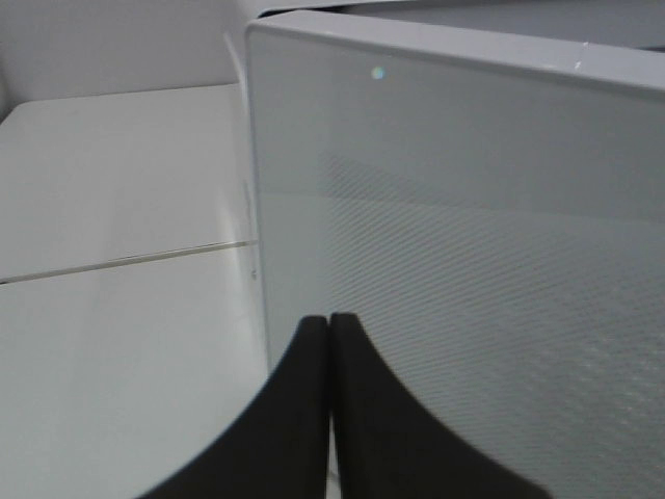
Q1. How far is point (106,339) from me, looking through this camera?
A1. 0.42 m

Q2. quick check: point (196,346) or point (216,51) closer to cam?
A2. Point (196,346)

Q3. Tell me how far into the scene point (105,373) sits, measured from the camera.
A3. 0.39 m

